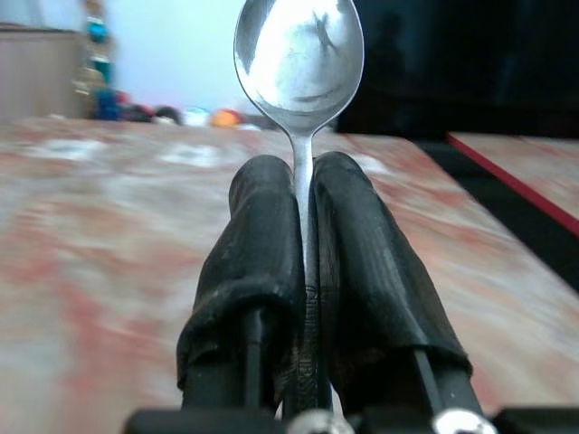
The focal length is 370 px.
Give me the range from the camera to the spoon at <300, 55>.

114 mm

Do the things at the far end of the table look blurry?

Yes, the things at the far end of the table are out of focus.

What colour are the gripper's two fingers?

Black

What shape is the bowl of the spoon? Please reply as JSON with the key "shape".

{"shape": "oval"}

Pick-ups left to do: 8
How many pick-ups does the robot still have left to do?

8 pick-ups

